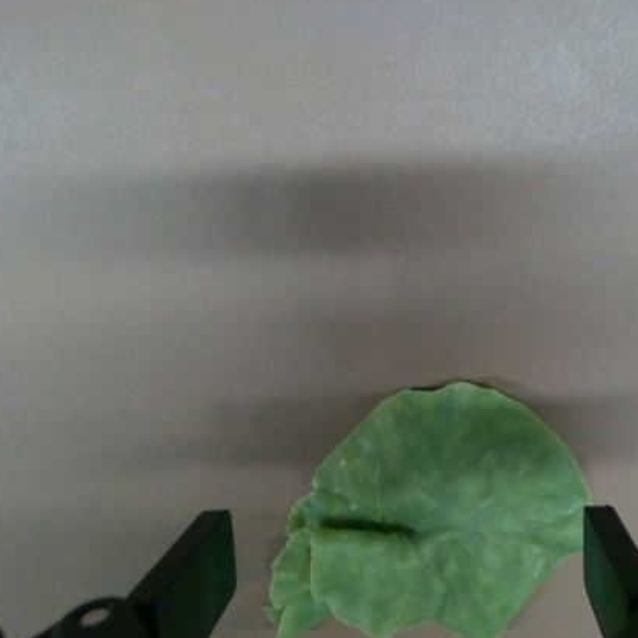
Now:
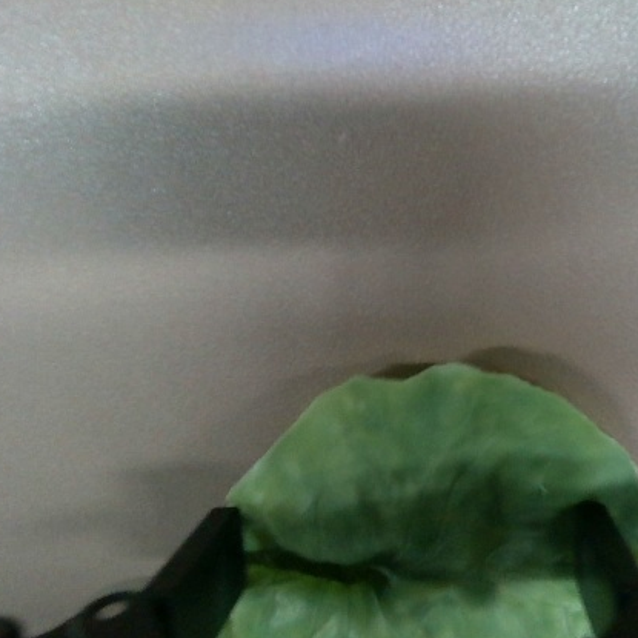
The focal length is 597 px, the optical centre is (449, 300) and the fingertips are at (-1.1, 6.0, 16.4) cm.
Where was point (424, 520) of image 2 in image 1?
[441, 487]
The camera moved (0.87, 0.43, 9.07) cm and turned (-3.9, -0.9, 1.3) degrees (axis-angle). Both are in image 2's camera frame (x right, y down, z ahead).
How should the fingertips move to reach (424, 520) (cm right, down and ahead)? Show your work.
In image 1: (441, 487)
Lens distortion: small
With the camera's turn undone = (441, 487) rotated by (3.9, 0.9, -1.3) degrees = (454, 443)
Shift in y = 443 - 520 = -77 px
Pixels from centre = 443 - 300 = 143 px
Depth = (focal length * move down - pixels from centre * move ahead) / shift = (597 * 0.43 - 143 * 9.07) / (-77) = (256.71 - 1297.01) / (-77) = -1040.3 / (-77) = 13.5 cm
Right of the camera = (x - centre x) * depth / focal length = (424 - 449) * 13.5 / 597 = -0.6 cm
Down from the camera = (y - centre y) * depth / focal length = (520 - 300) * 13.5 / 597 = 5.0 cm
From the fingertips = (right, down, depth) - fingertips = (-0.6, 5.0, 13.5) - (-1.1, 6.0, 16.4) = (0.5, -1.0, -2.9) cm
Between the fingers? maybe
